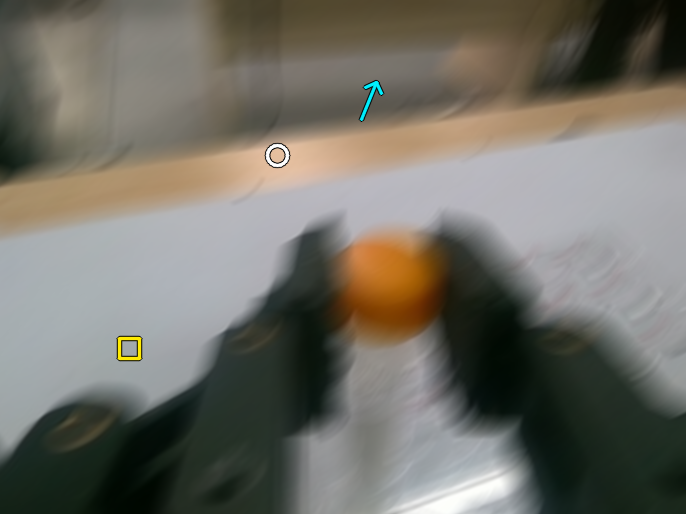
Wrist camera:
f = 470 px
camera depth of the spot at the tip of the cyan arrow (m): 2.179
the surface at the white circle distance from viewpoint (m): 0.423
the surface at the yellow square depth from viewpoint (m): 0.242
